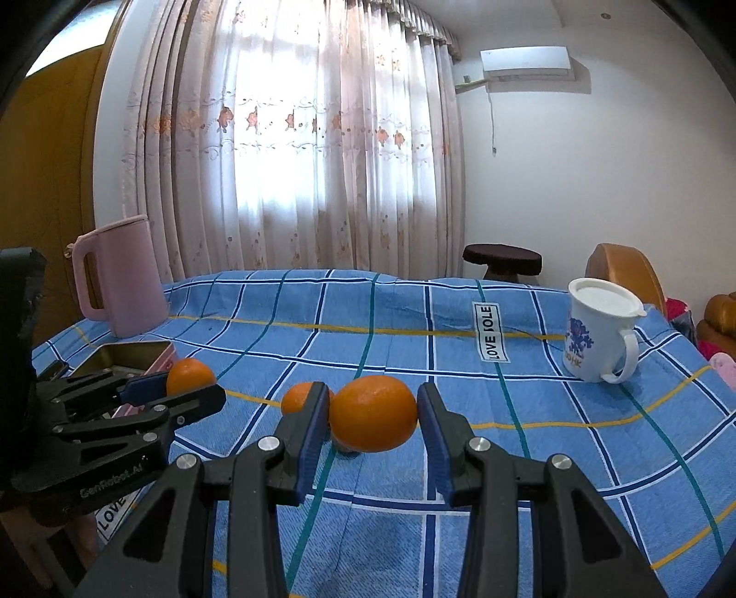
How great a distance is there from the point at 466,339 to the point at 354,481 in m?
0.233

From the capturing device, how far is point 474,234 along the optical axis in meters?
2.369

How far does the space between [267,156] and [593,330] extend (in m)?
1.346

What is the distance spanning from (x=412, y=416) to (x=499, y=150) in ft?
8.493

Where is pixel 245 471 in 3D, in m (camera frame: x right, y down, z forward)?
(-0.034, 0.042, 0.063)

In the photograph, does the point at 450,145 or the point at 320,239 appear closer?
the point at 320,239

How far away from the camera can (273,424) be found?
22.4 centimetres

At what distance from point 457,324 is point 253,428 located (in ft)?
0.883

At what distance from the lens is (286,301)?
16.73 inches

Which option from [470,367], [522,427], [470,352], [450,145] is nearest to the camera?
[522,427]

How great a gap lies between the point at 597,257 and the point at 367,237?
4.343 feet

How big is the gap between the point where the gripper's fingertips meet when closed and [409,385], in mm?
152

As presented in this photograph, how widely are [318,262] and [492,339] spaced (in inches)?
48.58

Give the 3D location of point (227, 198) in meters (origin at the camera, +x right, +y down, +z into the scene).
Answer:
(-0.595, -0.490, 0.984)

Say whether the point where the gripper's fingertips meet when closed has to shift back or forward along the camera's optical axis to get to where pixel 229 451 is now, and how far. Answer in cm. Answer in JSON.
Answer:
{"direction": "forward", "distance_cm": 6.1}

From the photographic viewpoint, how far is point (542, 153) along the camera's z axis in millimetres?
1702

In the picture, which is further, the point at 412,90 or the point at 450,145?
the point at 450,145

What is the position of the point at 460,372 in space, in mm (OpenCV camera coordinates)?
(96, 60, 289)

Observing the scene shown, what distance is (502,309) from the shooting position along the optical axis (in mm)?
347

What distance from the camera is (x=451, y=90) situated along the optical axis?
1775 millimetres

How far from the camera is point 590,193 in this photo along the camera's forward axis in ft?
5.074

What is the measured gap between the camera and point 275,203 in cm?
120.6

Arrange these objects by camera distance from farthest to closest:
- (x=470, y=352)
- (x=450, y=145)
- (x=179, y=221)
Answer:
(x=450, y=145) > (x=179, y=221) > (x=470, y=352)

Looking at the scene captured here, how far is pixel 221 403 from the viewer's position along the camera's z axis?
14.7cm

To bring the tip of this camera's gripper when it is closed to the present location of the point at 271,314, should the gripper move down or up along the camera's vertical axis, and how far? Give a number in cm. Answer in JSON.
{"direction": "up", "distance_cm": 4.0}

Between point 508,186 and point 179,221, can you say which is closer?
point 179,221

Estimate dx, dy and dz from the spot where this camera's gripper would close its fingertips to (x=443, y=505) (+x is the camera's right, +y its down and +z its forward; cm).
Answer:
(4.5, 8.4, 1.8)
